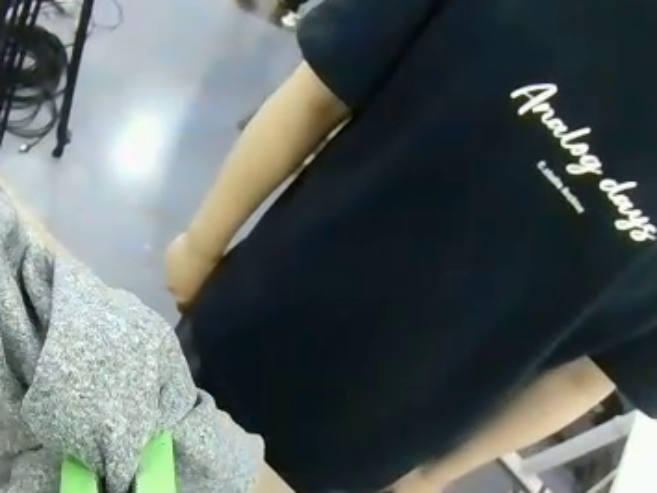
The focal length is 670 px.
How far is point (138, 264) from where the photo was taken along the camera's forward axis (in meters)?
1.572

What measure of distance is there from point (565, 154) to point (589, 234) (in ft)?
0.191

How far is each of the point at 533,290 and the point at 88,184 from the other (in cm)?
139.7

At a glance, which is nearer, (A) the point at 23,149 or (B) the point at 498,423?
(B) the point at 498,423

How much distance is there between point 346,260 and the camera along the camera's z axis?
56.2 centimetres

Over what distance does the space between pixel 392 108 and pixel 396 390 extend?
0.788 feet

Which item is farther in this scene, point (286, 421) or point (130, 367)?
point (286, 421)

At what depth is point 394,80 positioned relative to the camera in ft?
1.696

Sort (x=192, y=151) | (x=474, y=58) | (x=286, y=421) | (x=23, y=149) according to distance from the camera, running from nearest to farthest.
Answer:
(x=474, y=58) < (x=286, y=421) < (x=23, y=149) < (x=192, y=151)

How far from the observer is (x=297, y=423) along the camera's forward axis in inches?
25.72

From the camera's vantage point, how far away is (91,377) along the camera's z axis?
0.394 ft

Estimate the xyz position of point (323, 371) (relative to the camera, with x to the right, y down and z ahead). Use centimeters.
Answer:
(-0.4, 11.5, 61.1)

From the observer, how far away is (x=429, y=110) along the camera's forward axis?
1.618ft

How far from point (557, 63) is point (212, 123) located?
1.669 meters

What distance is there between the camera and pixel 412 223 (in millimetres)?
520

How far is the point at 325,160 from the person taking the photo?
58.3cm

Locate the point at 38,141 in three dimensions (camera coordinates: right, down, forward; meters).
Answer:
(-0.753, -0.289, 1.634)
